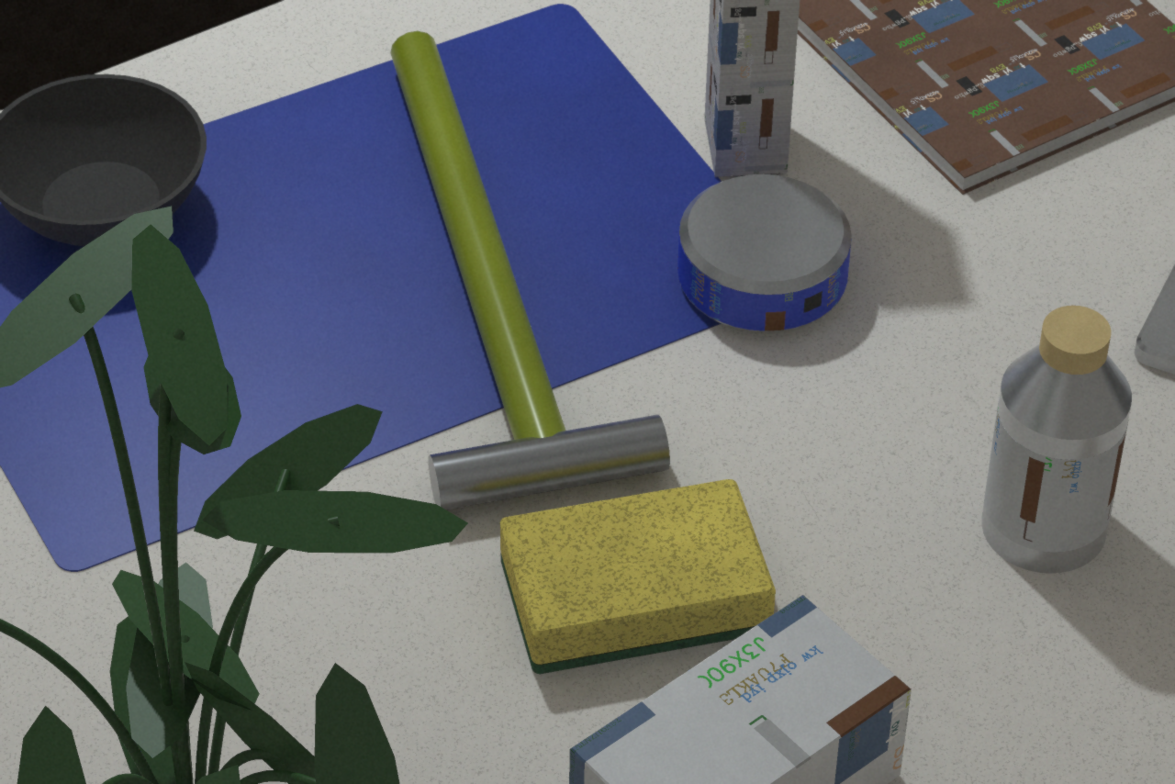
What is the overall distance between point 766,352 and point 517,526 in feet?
0.613

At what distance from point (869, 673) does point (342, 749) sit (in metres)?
0.351

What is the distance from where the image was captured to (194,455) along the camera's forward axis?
1.547 metres

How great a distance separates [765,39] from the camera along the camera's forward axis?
5.317 feet

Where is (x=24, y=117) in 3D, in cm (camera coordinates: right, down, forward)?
(-28.7, -14.0, 166.4)

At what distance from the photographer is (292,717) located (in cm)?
144.1

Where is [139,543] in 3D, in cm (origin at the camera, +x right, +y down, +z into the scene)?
(-15.0, 5.1, 109.4)

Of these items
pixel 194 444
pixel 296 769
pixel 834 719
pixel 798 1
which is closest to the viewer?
pixel 194 444

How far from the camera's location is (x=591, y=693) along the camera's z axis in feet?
4.762

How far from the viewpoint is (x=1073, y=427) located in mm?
1436

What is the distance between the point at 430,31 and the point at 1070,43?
34.4 cm

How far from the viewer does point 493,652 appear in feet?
4.814

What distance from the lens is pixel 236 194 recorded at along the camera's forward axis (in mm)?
1673

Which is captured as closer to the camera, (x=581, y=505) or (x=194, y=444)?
(x=194, y=444)

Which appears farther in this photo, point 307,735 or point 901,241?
point 901,241

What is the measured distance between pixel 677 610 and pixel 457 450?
5.54 inches

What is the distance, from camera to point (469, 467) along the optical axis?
1509 millimetres
